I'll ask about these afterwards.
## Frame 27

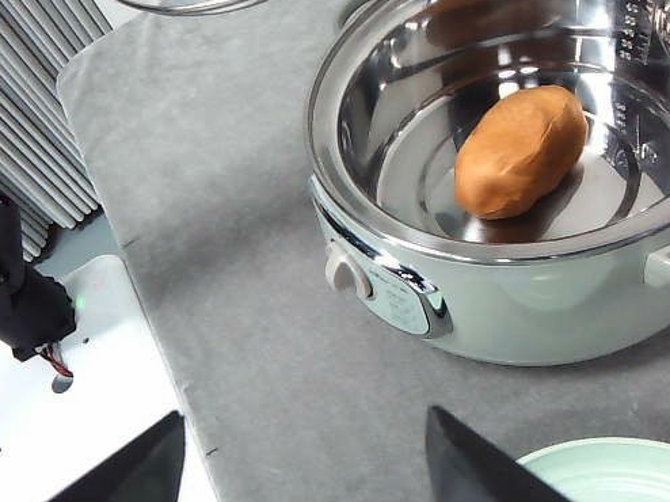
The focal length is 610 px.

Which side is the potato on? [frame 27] Right
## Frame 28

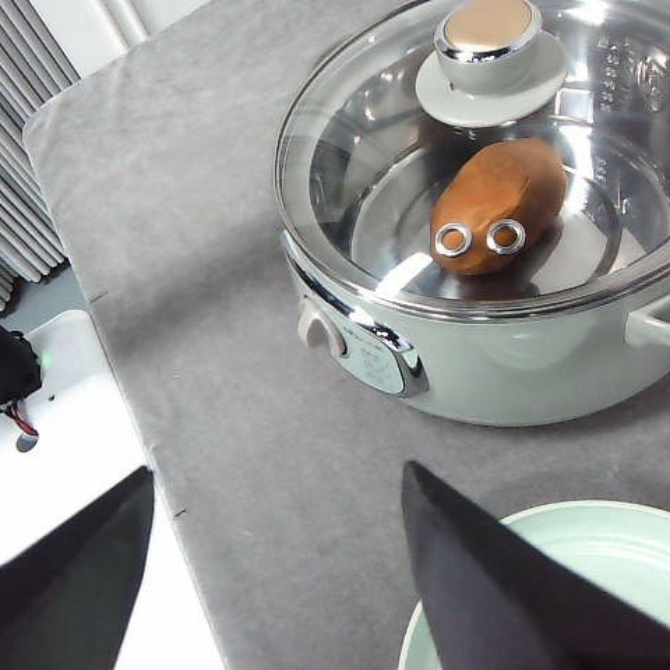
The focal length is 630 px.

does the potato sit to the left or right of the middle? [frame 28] Right
